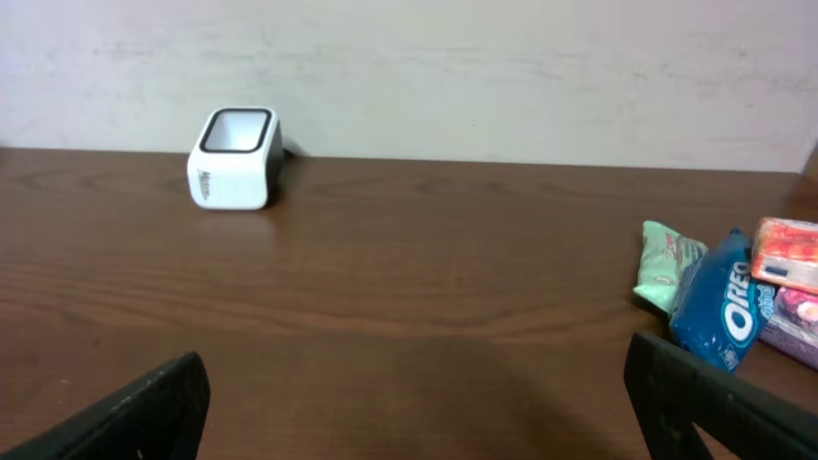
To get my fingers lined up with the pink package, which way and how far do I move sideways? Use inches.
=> 11.0 inches to the right.
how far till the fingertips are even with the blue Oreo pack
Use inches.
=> 7.0 inches.
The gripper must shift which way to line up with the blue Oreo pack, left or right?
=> Right.
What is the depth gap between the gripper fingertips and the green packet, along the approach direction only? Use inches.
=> 10.2 inches.
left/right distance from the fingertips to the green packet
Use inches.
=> 9.4 inches to the right.
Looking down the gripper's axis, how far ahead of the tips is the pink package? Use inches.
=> 6.7 inches.
